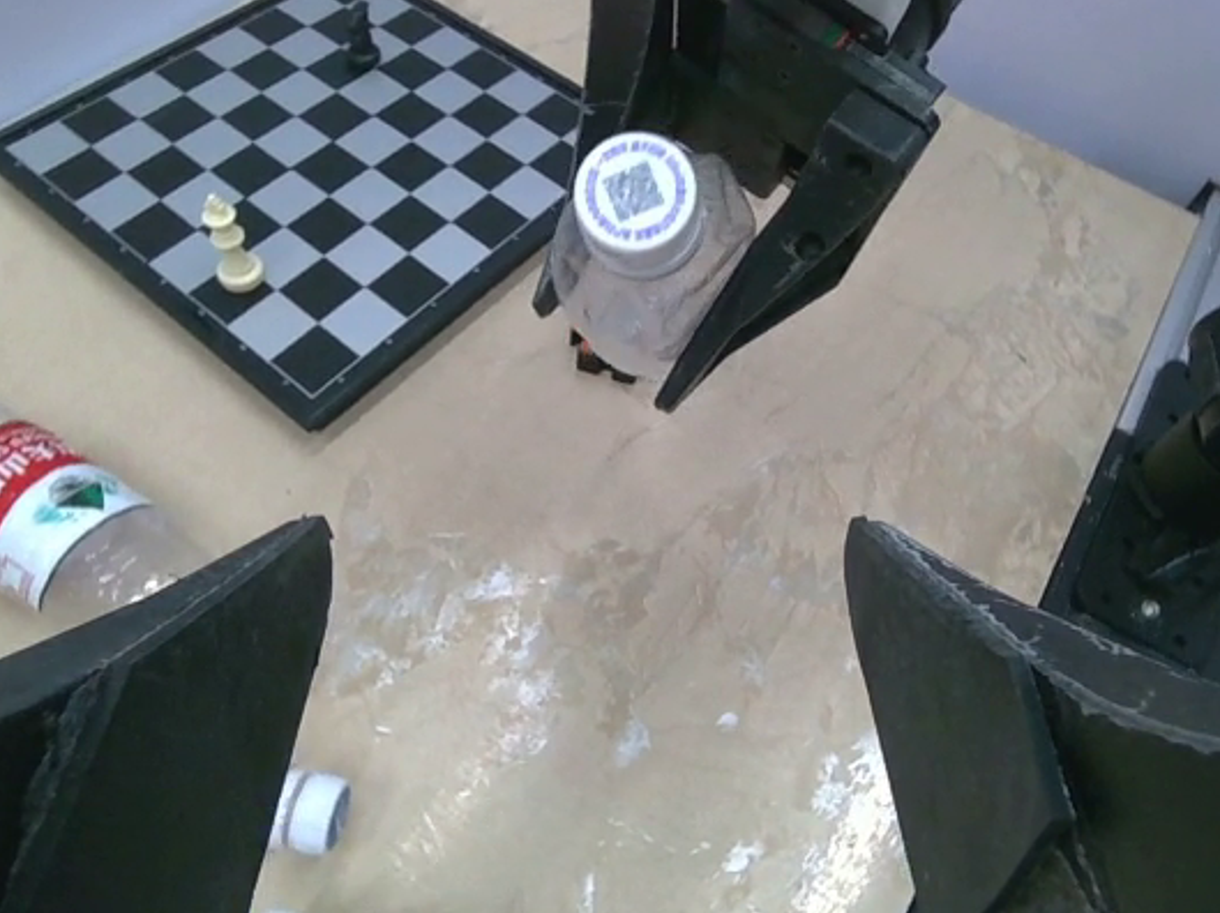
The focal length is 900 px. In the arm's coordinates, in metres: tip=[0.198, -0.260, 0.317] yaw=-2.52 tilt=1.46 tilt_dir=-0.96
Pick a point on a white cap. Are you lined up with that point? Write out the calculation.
White cap: pixel (314, 798)
Spot straight below the gripper: (560, 843)
Offset right in the image ≈ -0.099 m
Offset up in the image ≈ 0.009 m
Image right, in the arm's axes = (cos(yaw), sin(yaw)) = (cos(-2.52), sin(-2.52)) = (-0.813, -0.582)
Image up, in the arm's axes = (-sin(yaw), cos(yaw)) = (0.582, -0.813)
Move = offset right · image right + offset up · image up = -0.099 · (-0.813, -0.582) + 0.009 · (0.582, -0.813) = (0.086, 0.050) m
New position = tip + move = (0.198, -0.260) + (0.086, 0.050) = (0.284, -0.210) m
Distance to move = √(0.086² + 0.050²) = 0.099 m
Lined up (within 0.02 m)? 0.099 ≥ 0.02, so no
